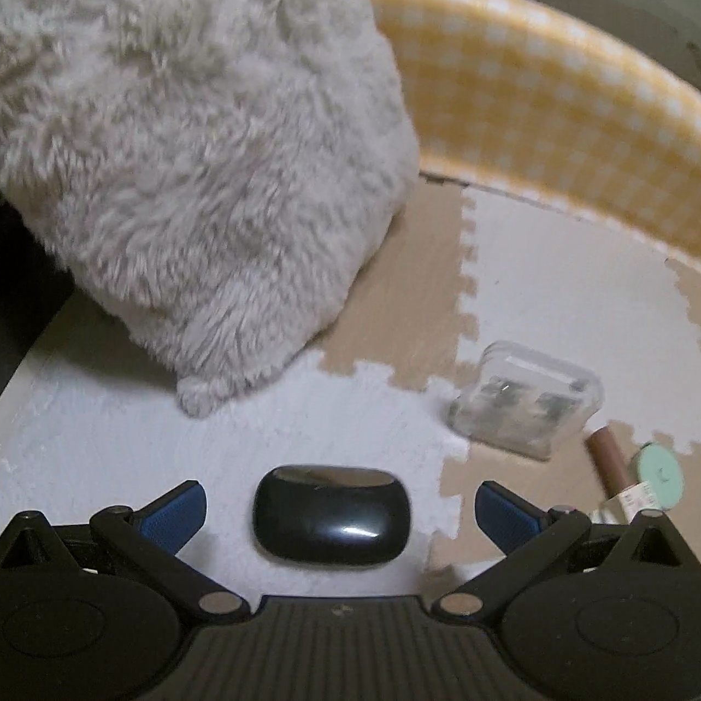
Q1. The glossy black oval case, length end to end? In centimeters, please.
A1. 7.8 centimetres

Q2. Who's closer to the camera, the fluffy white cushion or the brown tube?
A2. the fluffy white cushion

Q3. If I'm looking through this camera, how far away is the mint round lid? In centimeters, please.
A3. 21.9 centimetres

